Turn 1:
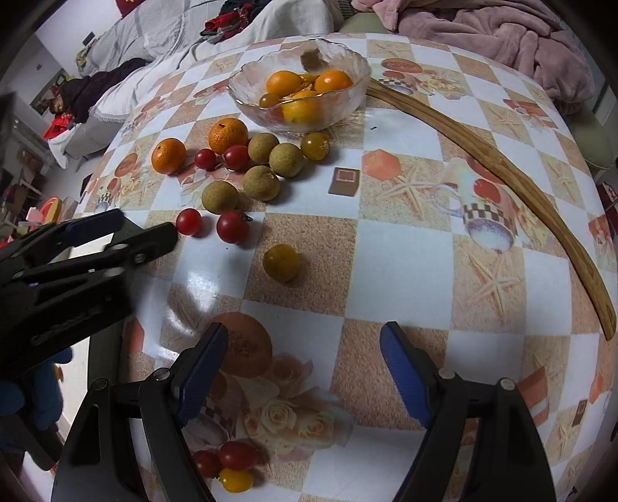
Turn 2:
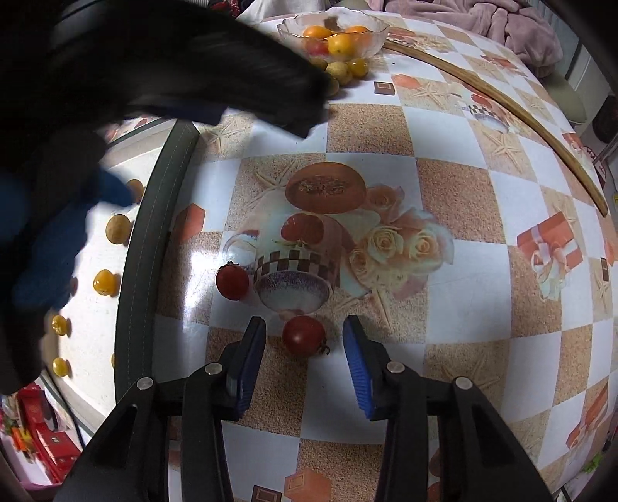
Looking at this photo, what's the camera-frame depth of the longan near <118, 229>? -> about 150mm
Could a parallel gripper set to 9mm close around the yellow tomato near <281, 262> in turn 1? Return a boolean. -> false
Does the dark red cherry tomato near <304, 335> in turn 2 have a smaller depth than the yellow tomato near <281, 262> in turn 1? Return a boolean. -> true
